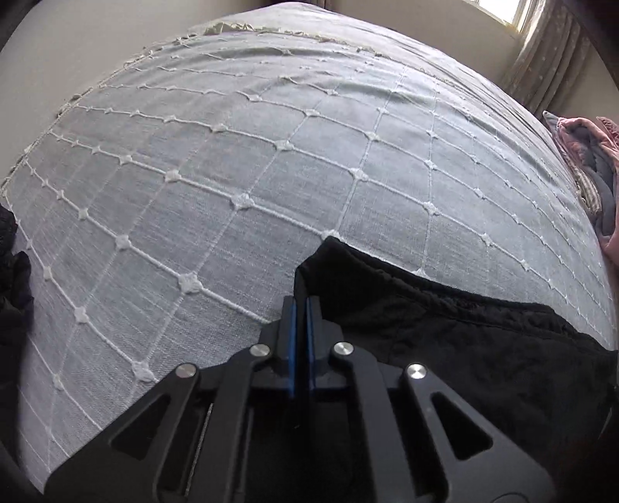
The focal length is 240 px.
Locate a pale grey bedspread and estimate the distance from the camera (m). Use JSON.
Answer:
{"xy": [231, 163], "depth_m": 0.193}

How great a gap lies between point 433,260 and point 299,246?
0.351 feet

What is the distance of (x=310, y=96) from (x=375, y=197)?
0.560ft

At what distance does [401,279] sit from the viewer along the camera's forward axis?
5.90 inches

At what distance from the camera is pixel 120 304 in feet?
0.423

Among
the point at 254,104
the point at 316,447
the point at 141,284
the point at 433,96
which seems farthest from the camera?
the point at 433,96

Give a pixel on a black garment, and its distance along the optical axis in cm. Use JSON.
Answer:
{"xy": [444, 332], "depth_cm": 13.8}

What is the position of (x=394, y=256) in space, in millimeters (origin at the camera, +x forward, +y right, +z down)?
(166, 70, 8)

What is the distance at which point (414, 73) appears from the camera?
0.388m

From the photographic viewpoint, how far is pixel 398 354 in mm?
130

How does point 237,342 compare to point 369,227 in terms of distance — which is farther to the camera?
point 369,227

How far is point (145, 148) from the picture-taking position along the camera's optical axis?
196 millimetres

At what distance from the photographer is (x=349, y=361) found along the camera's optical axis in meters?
0.072

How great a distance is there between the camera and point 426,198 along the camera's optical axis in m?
0.200

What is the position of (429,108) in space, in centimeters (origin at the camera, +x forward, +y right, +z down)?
(30.0, 21.2, -22.4)

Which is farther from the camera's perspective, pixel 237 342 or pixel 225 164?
pixel 225 164

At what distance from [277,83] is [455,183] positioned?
258mm

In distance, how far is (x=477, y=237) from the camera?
0.188 meters

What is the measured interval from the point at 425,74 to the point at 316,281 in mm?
592
